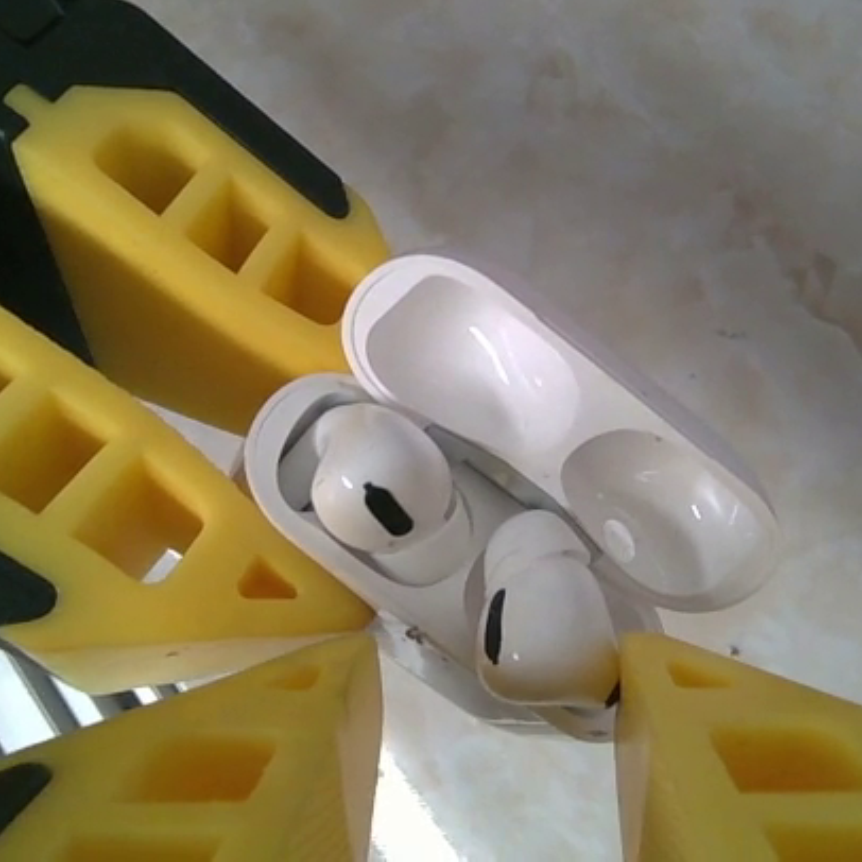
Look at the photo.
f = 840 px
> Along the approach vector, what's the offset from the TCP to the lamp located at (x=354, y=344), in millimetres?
no lamp in view
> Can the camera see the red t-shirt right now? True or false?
false
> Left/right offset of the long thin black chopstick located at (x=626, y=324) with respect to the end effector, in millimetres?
no long thin black chopstick in view
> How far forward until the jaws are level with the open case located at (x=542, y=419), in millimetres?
15
